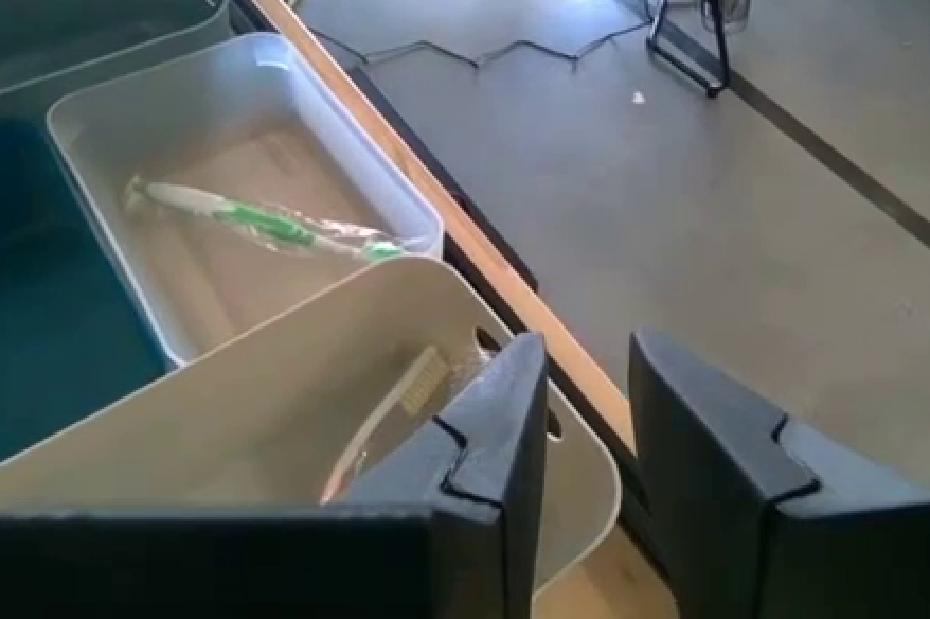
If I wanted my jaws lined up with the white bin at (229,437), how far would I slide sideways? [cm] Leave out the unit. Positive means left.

+13.7

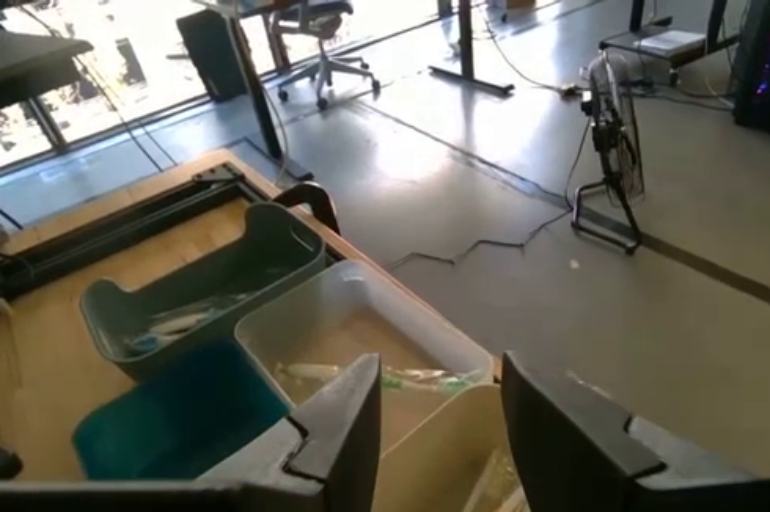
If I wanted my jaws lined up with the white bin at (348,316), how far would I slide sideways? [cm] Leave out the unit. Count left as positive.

+6.2

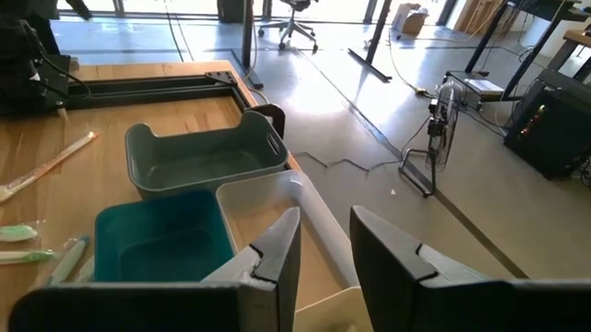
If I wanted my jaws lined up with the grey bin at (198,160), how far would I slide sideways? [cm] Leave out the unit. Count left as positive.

+18.0

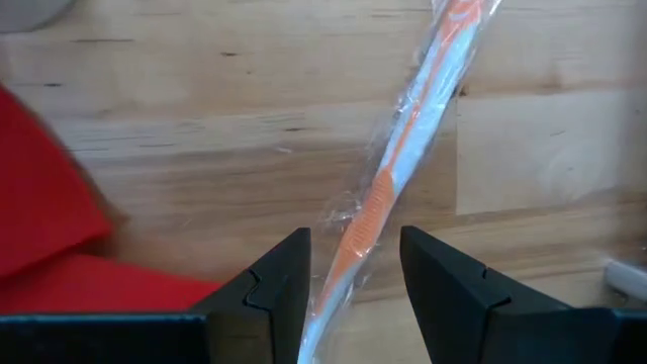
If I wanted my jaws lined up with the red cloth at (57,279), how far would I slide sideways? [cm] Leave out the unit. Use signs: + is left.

+9.8

